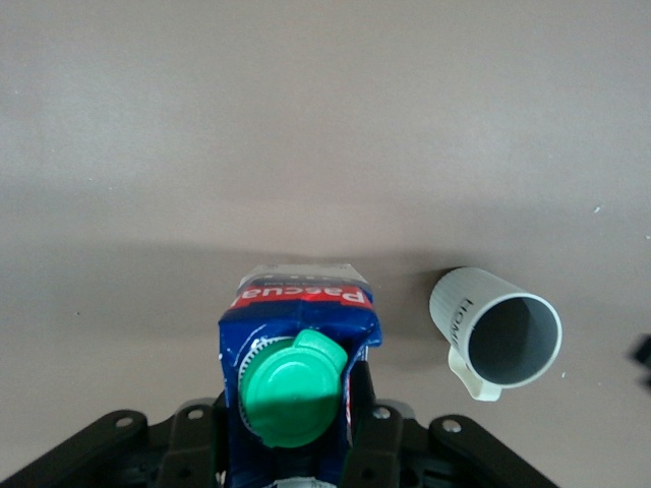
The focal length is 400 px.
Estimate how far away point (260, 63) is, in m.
0.347
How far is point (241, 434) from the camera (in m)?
0.120
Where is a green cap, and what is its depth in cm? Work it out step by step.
Position in the image: (290, 386)
Edges: (281, 446), (300, 333)
Size in the image = √((300 − 281)² + (446 − 333)²) = 115 px
True size ≈ 3.3 cm
Depth = focal length × true size / size in the image = 400 × 3.3 / 115 = 11.5 cm
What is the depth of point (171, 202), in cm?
36.6
